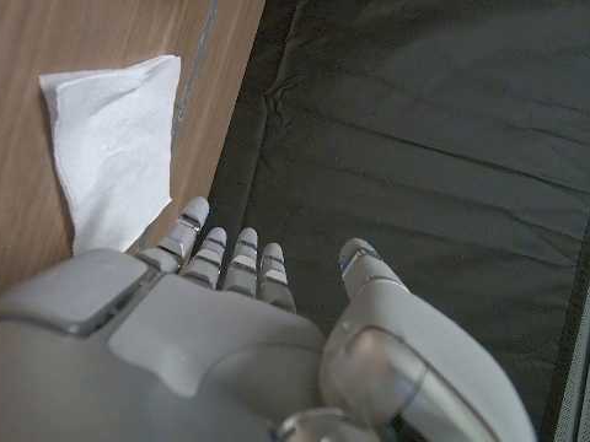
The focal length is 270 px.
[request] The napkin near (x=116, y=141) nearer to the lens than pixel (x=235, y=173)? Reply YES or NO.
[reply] YES.
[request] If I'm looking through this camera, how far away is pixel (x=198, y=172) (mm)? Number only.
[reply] 433
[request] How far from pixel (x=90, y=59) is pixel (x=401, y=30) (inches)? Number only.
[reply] 26.7
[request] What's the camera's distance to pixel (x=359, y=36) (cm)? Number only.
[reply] 63.0
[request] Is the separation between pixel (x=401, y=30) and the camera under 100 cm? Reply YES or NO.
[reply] YES.
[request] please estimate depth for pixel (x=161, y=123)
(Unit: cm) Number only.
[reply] 25.4
